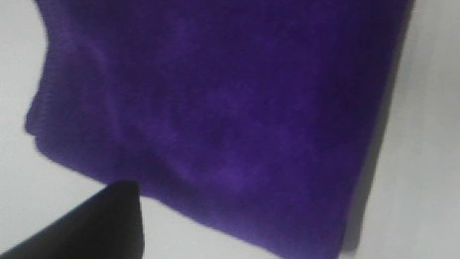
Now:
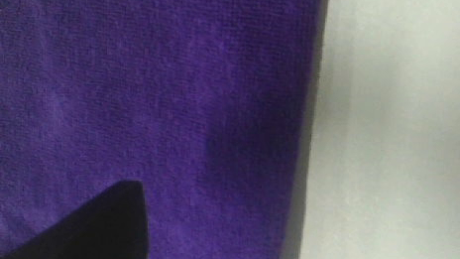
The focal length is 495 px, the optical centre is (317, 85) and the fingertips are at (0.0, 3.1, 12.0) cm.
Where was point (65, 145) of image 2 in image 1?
[187, 63]
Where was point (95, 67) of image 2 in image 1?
out of view
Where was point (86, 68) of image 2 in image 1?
out of view
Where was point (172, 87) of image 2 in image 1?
[291, 12]
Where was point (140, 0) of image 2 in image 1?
out of view
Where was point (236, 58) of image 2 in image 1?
out of view
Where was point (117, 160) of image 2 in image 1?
[233, 74]
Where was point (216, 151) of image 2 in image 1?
[324, 64]
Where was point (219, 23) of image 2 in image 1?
out of view
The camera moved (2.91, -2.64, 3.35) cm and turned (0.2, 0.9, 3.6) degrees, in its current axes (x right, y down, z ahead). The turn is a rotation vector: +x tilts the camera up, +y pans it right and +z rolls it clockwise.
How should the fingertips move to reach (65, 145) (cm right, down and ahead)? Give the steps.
Match in image 1: (187, 63)
Lens distortion: small
Without the rotation = (187, 63) rotated by (-0.2, -0.9, -3.6) degrees = (178, 73)
Shift in x = 178 - 65 = 113 px
Pixels from centre = 178 - 317 = -139 px
Depth = (focal length * move right - pixels from centre * move ahead) / shift = (495 * 2.91 - (-139) * 3.35) / 113 = (1440.45 - (-465.65)) / 113 = 1906.1 / 113 = 16.9 cm
Right of the camera = (x - centre x) * depth / focal length = (65 - 317) * 16.9 / 495 = -8.6 cm
Down from the camera = (y - centre y) * depth / focal length = (145 - 85) * 16.9 / 495 = 2.0 cm
Offset = (right, down, depth) - fingertips = (-8.6, 2.0, 16.9) - (0.0, 3.1, 12.0) = (-8.6, -1.1, 4.9) cm
Would closing now pinch that exact spot? no
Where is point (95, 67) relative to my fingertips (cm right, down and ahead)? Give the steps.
Match in image 1: out of view, so can't triangulate
Depth by eye ~ 15.3 cm
Right of the camera = (x - centre x) * depth / focal length = (95 - 317) * 15.3 / 495 = -6.9 cm
Down from the camera = (y - centre y) * depth / focal length = (67 - 85) * 15.3 / 495 = -0.6 cm
Offset = (right, down, depth) - fingertips = (-6.9, -0.6, 15.3) - (0.0, 3.1, 12.0) = (-6.9, -3.7, 3.3) cm
Would closing now pinch that exact spot? no
